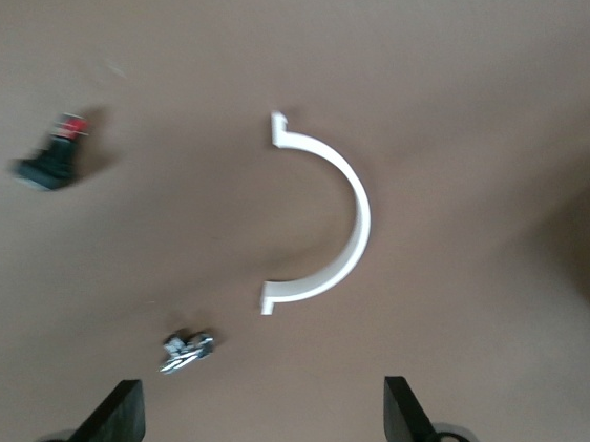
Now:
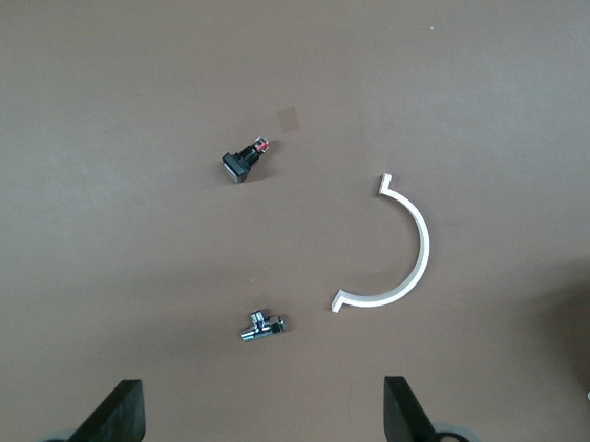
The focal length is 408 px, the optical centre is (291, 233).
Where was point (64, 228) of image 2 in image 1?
out of view
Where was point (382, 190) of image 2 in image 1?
[278, 140]
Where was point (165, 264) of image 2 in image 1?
[29, 315]
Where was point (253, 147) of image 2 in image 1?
[58, 135]
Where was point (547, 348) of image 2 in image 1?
[543, 271]
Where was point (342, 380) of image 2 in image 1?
[304, 375]
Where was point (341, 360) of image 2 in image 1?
[296, 356]
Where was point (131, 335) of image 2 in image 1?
[33, 402]
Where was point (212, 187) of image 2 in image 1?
[38, 202]
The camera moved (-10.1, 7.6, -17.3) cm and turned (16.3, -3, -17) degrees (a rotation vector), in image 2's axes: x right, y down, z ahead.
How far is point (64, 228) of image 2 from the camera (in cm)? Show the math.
In image 1: out of view, so can't triangulate
Estimated depth ~ 57.9 cm
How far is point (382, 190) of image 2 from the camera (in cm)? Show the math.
In image 1: (278, 140)
Lens distortion: small
Without the rotation = (278, 140) rotated by (-16.3, 3, 17) degrees = (309, 259)
Shift in x = 309 - 382 = -73 px
Pixels from centre = 309 - 291 = 18 px
Depth = (focal length * move right - pixels from centre * move ahead) / shift = (408 * (-10.1) - 18 * (-17.3)) / (-73) = (-4120.8 - (-311.4)) / (-73) = -3809.4 / (-73) = 52.2 cm
